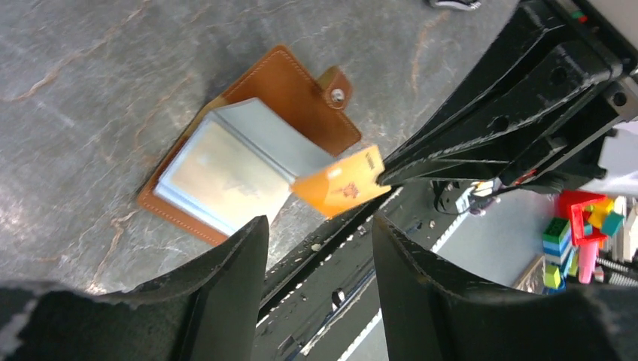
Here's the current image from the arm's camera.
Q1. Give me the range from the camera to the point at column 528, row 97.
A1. 15.4 cm

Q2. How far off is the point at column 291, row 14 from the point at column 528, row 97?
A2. 20.2 cm

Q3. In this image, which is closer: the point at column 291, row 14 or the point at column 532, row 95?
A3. the point at column 532, row 95

